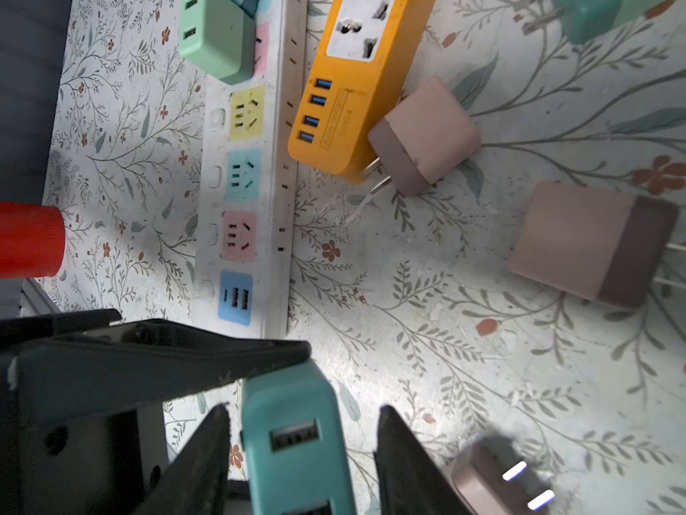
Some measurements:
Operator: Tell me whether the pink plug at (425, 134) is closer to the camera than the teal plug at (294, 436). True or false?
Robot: False
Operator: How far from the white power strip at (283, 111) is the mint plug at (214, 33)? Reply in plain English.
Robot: About 60 millimeters apart.
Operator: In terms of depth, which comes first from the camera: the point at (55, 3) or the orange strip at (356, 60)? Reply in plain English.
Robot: The orange strip at (356, 60), I think.
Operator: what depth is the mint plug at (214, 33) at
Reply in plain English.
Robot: It's 186 millimeters away.
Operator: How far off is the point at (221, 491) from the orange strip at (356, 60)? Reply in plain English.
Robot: roughly 197 millimeters
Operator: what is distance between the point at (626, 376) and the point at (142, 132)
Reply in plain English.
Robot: Estimated: 437 millimeters.
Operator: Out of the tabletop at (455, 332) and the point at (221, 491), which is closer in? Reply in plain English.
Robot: The point at (221, 491) is the nearer one.
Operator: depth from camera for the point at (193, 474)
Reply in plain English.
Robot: I'd say 68 millimeters.
